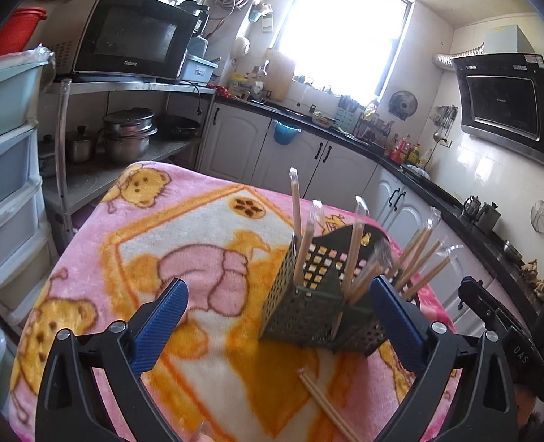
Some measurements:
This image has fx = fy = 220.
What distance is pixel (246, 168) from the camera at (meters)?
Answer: 1.59 m
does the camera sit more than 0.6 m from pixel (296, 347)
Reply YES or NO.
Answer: NO
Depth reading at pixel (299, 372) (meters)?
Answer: 0.22 m
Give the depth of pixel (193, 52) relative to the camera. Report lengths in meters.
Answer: 1.09 m
